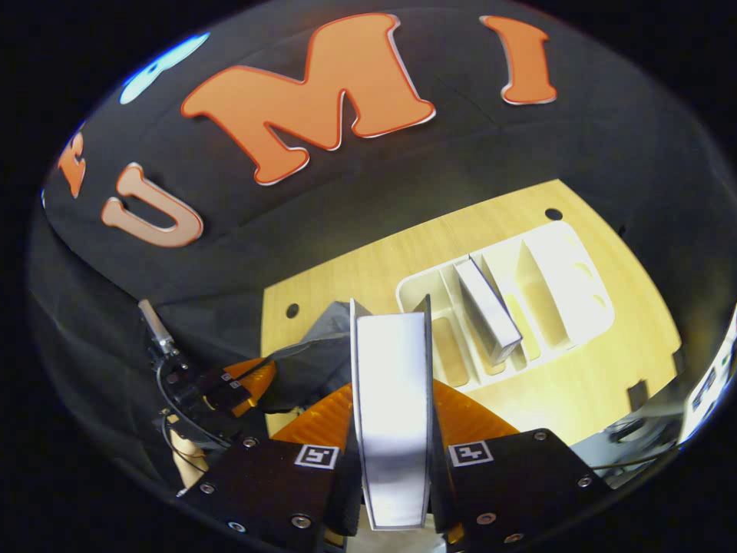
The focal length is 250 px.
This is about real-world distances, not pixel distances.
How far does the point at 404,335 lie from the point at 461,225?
0.641 meters

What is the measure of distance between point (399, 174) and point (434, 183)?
10.4 cm

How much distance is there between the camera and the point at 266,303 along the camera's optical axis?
86.6cm

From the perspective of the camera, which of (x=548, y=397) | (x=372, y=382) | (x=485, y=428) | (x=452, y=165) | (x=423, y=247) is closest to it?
(x=485, y=428)

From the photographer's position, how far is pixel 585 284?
0.313 metres

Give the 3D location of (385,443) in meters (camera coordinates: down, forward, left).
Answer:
(0.087, 0.089, -0.006)

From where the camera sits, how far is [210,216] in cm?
45.6

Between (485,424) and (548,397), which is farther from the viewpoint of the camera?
(548,397)

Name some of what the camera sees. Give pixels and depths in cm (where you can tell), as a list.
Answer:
- white bookshelf (569, 288): 32.4 cm
- schoolbag (311, 361): 36.9 cm
- wooden table (607, 376)

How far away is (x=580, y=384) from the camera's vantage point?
12.94 inches

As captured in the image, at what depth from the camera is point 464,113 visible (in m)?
0.345

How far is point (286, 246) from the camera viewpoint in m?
0.651

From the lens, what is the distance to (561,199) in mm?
557

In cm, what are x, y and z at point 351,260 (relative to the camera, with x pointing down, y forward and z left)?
(-5.6, 77.4, 5.2)

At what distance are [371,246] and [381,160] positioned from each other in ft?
1.163

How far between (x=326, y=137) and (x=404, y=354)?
1.381 ft

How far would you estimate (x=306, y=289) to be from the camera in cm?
80.5

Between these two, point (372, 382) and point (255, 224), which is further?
point (255, 224)
